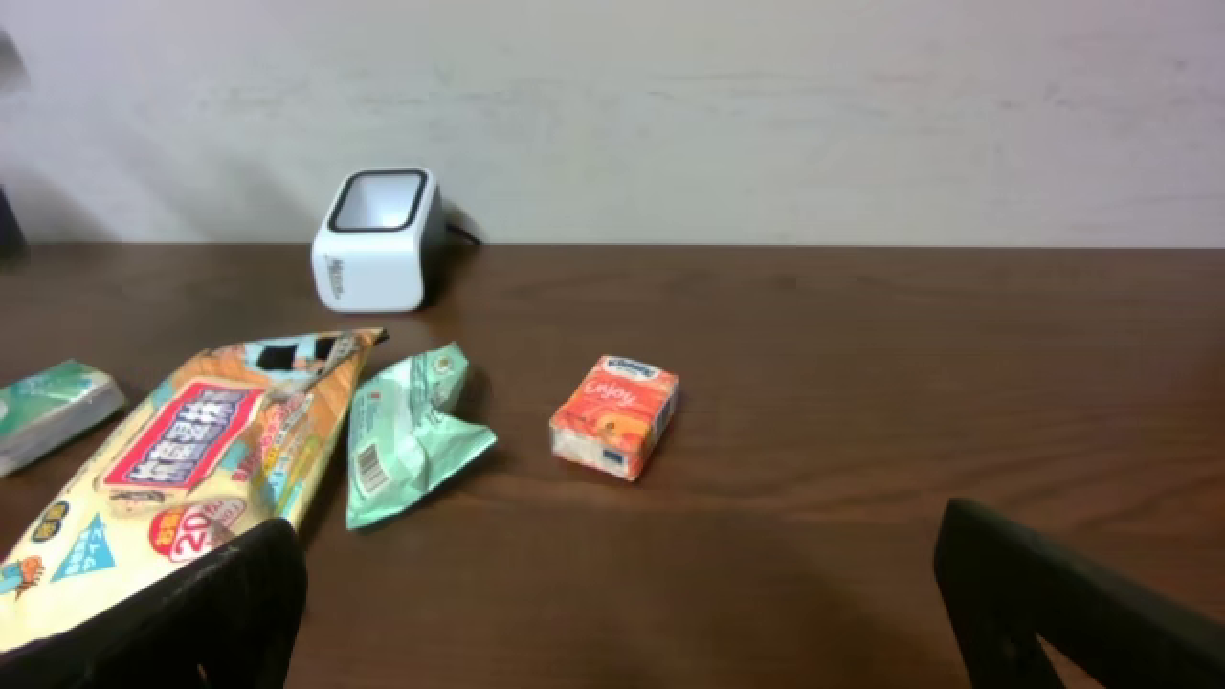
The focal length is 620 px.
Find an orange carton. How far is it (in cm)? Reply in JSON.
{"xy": [609, 422], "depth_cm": 33.0}
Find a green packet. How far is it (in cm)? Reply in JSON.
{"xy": [414, 443], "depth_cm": 31.1}
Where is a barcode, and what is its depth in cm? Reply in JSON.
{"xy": [372, 477], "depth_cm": 30.9}
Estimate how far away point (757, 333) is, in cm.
46.0
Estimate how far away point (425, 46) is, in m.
0.533
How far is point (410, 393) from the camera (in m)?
0.351
